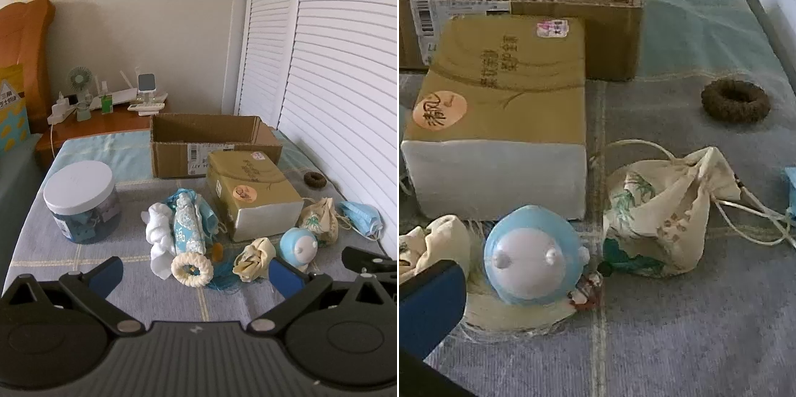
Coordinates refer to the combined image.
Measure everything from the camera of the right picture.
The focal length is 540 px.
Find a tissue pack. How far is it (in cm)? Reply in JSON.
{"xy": [500, 119], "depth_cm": 26.4}
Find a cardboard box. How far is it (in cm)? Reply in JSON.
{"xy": [494, 4], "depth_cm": 34.8}
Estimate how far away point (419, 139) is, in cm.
25.1
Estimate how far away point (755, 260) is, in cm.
28.3
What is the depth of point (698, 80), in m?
0.401
